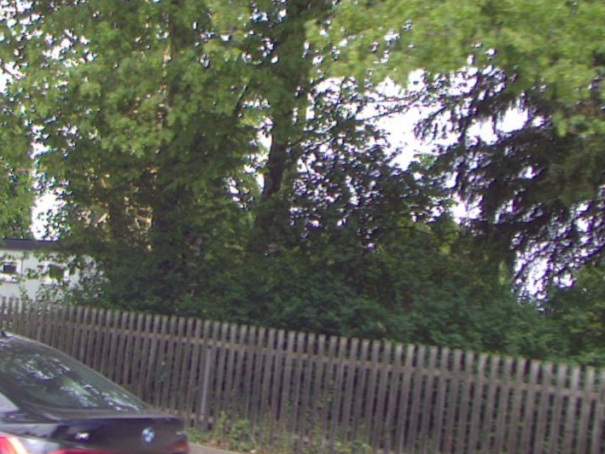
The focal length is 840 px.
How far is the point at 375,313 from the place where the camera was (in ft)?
27.8

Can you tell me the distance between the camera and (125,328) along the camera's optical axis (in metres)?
9.21

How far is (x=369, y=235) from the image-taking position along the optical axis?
31.5 feet

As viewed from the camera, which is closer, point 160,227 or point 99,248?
point 99,248

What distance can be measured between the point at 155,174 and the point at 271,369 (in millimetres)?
2794

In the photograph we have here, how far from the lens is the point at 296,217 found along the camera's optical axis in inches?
352

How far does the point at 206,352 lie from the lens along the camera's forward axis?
858cm

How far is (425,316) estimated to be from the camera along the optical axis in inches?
328

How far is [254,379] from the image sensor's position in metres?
8.83

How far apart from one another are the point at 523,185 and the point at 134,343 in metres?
4.62

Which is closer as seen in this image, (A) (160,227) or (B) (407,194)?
(B) (407,194)

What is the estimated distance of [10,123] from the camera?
318 inches

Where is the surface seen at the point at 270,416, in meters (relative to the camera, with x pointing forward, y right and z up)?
(8.20, -0.31, -1.79)

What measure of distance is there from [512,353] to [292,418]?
2.09m

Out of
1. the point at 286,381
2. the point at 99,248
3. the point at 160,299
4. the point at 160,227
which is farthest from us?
the point at 160,227

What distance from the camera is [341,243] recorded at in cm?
885

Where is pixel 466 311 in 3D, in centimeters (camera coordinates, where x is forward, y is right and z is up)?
(823, 152, -79)

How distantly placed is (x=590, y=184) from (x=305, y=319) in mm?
2950

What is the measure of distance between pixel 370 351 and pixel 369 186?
1.64 meters

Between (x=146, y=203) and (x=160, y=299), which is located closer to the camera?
(x=160, y=299)

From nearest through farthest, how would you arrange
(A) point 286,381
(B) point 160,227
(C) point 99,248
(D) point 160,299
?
(A) point 286,381
(D) point 160,299
(C) point 99,248
(B) point 160,227

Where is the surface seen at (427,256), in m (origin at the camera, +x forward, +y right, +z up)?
(9.18, 1.28, -0.32)

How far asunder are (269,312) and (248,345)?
474 mm
